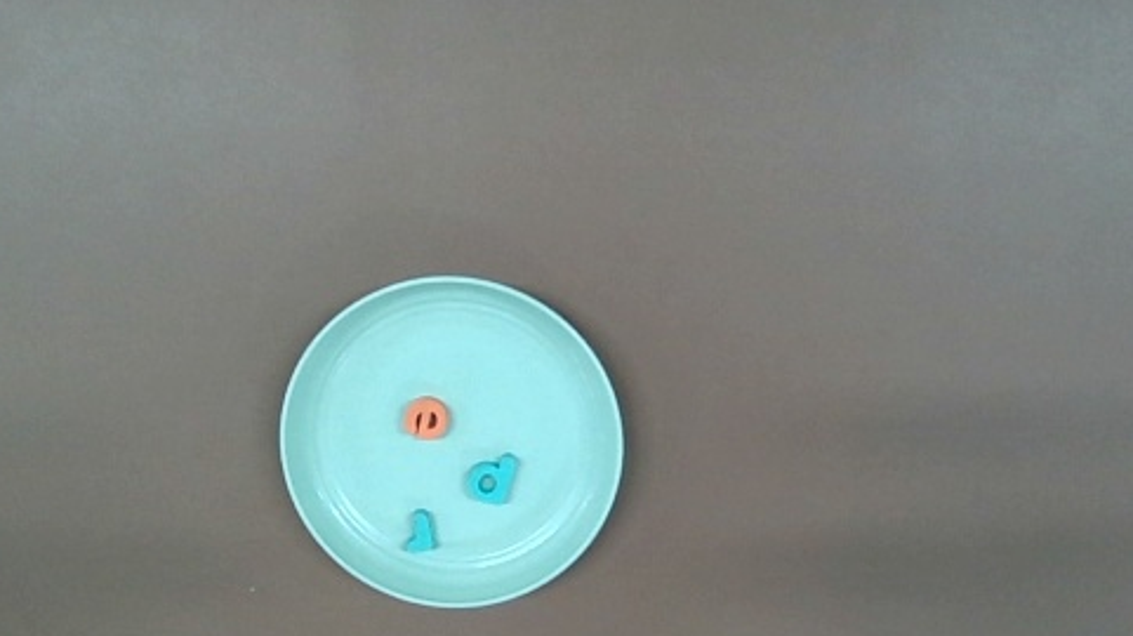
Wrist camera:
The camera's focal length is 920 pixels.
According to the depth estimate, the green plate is 53.9 cm from the camera.
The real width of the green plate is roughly 19.9 cm.
